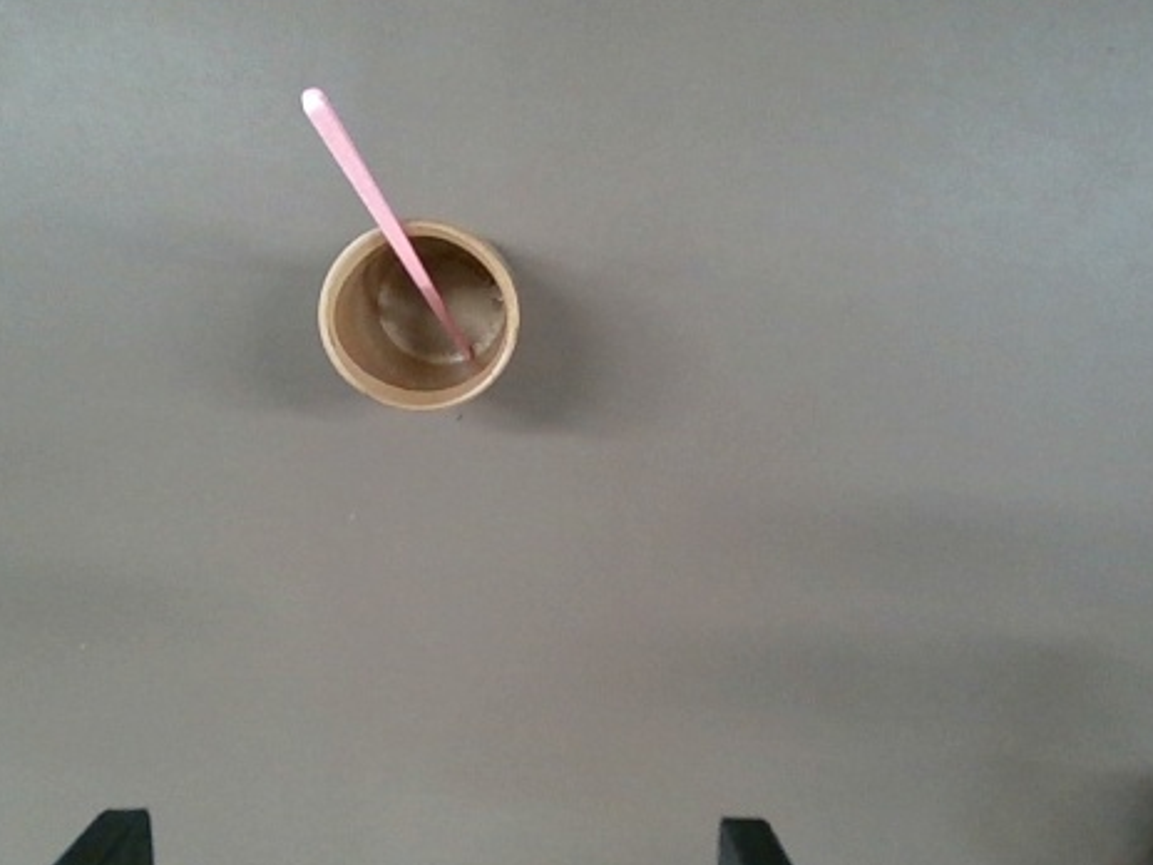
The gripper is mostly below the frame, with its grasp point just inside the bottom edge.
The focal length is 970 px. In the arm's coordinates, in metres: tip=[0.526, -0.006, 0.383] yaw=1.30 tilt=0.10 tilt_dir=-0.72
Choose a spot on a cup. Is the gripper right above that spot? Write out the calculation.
Cup: at (393, 316)
Where the gripper would land: (512, 453)
Error right in the picture ≈ -0.063 m
Error up in the picture ≈ 0.077 m
Picture right, in the arm's axes = (cos(yaw), sin(yaw)) = (cos(1.30), sin(1.30)) = (0.267, 0.964)
Picture up, in the arm's axes = (-sin(yaw), cos(yaw)) = (-0.964, 0.267)
Move = error right * picture right + error up * picture up = -0.063 * (0.267, 0.964) + 0.077 * (-0.964, 0.267) = (-0.091, -0.040) m
New position = tip + move = (0.526, -0.006) + (-0.091, -0.040) = (0.435, -0.046) m
Length of the move = sqrt((-0.091)^2 + (-0.040)^2) = 0.099 m
Lined up (within 0.02 m)? 0.099 >= 0.02, so no
